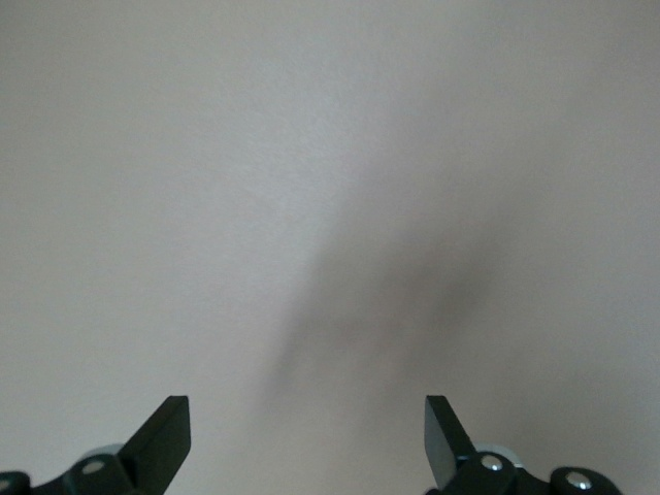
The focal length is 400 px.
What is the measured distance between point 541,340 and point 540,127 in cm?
15.6

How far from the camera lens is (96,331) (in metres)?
0.307

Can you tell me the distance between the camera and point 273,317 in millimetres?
302

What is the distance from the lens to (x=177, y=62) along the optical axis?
28.5 centimetres

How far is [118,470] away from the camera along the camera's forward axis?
4.02 inches

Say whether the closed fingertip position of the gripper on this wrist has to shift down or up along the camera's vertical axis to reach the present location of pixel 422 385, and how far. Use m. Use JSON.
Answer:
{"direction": "down", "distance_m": 0.039}

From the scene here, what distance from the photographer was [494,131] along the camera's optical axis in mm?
284

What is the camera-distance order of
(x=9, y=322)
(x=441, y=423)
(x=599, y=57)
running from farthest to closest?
1. (x=9, y=322)
2. (x=599, y=57)
3. (x=441, y=423)

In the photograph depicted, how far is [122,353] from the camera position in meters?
0.308

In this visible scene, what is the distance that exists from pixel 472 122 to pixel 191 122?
20.3 cm

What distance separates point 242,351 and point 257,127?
167 mm

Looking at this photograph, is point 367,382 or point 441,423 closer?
point 441,423

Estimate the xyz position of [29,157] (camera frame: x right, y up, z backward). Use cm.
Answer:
(-22.6, 7.0, -29.4)

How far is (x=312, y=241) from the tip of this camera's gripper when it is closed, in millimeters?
149

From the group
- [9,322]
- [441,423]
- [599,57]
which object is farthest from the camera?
[9,322]

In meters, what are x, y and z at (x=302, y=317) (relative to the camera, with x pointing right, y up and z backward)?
(-0.023, -0.049, -0.301)

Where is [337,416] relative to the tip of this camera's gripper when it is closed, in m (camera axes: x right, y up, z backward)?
(0.014, -0.065, -0.144)

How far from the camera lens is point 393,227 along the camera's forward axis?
0.960ft

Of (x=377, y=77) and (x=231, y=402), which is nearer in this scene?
(x=377, y=77)

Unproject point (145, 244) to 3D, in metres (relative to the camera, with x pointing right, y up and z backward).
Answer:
(-0.141, 0.005, -0.299)

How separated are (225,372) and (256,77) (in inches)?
8.69

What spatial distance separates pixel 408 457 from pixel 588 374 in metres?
0.150

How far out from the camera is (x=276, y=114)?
287 millimetres

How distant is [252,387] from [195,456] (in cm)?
7.5

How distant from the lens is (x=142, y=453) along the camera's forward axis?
0.375 ft

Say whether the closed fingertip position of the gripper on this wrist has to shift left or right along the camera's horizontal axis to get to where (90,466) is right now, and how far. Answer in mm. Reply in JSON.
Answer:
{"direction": "left", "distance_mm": 53}

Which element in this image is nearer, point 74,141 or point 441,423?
point 441,423
